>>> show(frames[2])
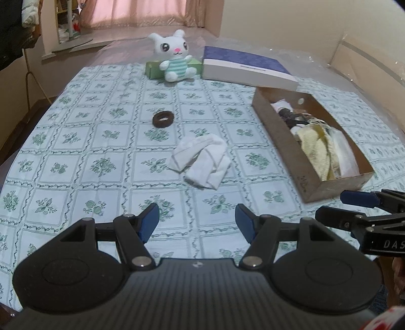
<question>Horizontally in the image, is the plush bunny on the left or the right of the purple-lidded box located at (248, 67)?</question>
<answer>left</answer>
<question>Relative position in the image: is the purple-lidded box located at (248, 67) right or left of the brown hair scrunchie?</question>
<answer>right</answer>
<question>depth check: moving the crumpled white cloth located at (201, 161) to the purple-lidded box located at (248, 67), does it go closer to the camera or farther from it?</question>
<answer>farther</answer>
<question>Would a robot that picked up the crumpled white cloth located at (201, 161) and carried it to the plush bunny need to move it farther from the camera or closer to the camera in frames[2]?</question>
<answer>farther</answer>
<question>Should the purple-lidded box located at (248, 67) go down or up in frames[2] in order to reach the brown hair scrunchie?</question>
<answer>down</answer>
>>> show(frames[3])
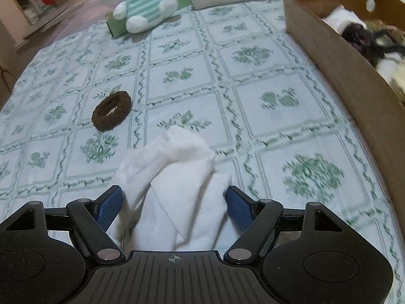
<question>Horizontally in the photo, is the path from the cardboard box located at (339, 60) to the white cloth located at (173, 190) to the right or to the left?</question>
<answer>left</answer>
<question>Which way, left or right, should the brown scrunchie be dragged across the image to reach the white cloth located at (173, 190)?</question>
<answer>right</answer>
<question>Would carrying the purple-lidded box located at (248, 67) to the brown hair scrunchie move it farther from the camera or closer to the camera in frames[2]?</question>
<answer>closer</answer>
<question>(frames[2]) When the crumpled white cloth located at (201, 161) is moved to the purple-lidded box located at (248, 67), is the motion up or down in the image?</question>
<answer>up</answer>
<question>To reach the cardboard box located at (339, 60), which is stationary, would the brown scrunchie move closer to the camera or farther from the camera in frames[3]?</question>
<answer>closer</answer>
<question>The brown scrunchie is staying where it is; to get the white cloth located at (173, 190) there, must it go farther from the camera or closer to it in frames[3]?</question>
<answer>farther</answer>
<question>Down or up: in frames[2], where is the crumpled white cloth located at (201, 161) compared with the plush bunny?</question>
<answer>down</answer>
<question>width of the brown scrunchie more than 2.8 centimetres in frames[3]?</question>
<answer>yep</answer>
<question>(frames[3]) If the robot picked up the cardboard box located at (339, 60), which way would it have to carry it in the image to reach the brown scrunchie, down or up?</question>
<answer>down</answer>
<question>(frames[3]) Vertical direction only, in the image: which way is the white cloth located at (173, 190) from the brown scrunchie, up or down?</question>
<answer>down</answer>
